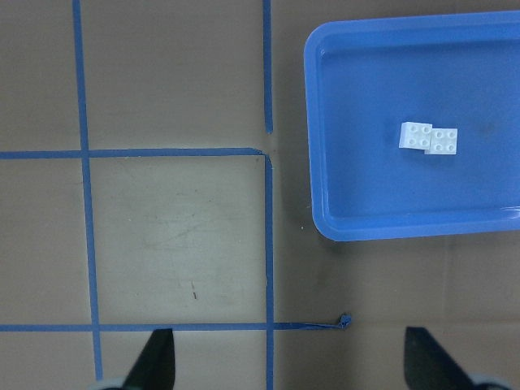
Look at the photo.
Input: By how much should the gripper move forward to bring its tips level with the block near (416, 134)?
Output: Approximately 32.6 cm.
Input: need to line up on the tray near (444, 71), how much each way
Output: Right: 21.9 cm, then up: 18.0 cm.
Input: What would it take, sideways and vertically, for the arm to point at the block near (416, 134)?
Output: Right: 17.8 cm, then up: 9.9 cm.
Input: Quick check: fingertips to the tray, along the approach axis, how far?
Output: Approximately 34.5 cm.
